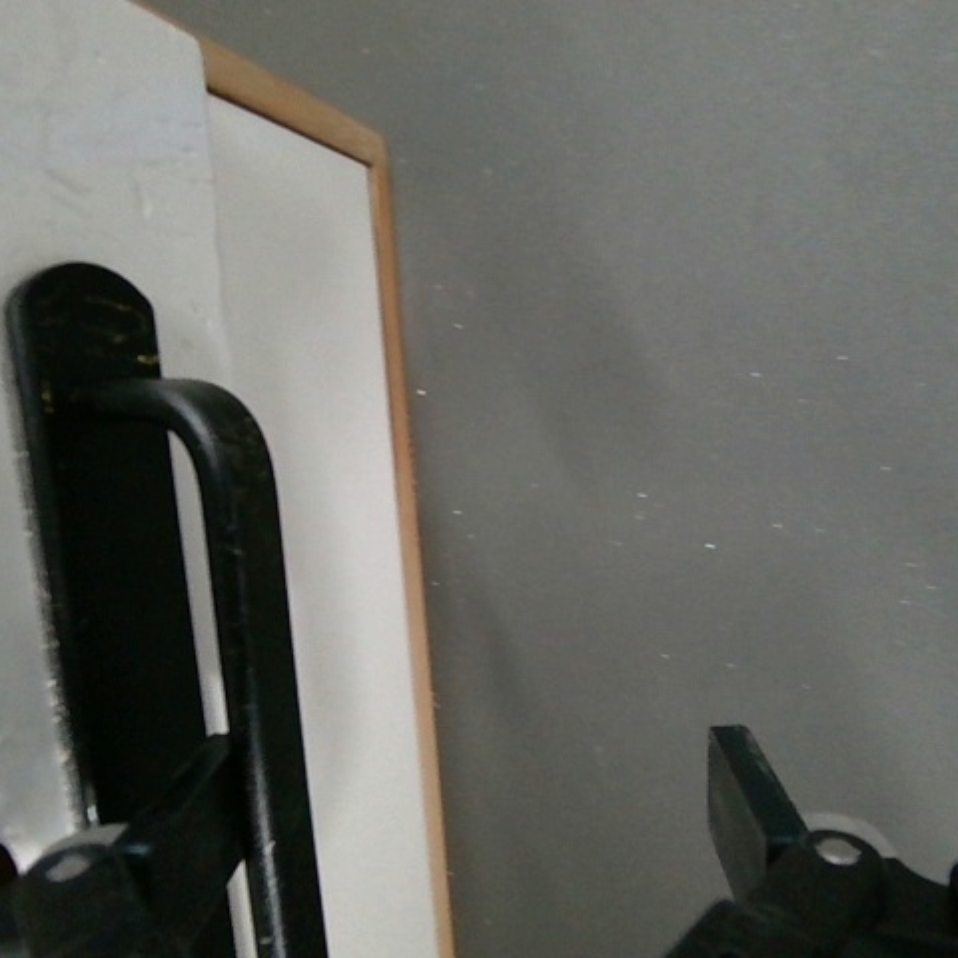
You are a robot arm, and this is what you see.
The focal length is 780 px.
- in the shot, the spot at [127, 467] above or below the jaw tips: Above.
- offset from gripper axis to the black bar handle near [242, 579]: Left by 0.04 metres / up by 0.05 metres.
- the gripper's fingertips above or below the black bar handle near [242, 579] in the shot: Below.
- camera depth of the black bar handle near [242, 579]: 0.13 metres.
